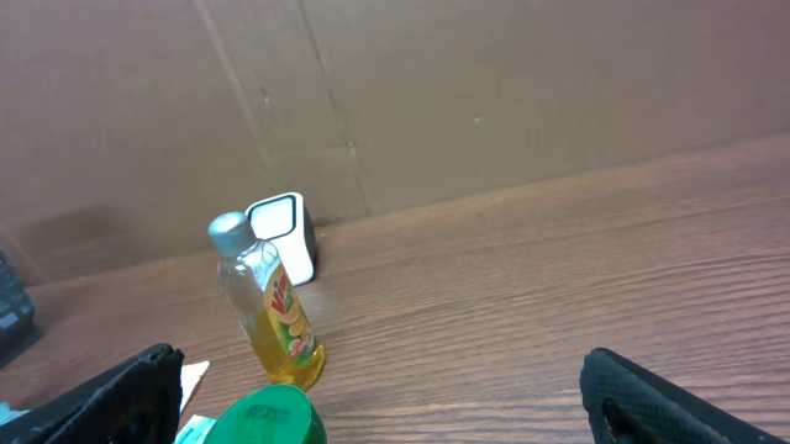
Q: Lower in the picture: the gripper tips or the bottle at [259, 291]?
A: In the picture, the gripper tips appear lower than the bottle at [259, 291].
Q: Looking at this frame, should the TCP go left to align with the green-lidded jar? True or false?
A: true
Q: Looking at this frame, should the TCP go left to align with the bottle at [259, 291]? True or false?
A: true
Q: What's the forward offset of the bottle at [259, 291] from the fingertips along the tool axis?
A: Approximately 191 millimeters.
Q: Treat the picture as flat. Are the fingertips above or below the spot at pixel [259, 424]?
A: In the picture, the fingertips are above the spot at pixel [259, 424].
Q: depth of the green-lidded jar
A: Around 226 millimeters.
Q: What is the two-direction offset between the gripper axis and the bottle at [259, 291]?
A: Go 105 millimeters to the left and 111 millimeters down.
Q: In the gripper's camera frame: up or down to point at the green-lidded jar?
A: Head down to aim at the green-lidded jar.
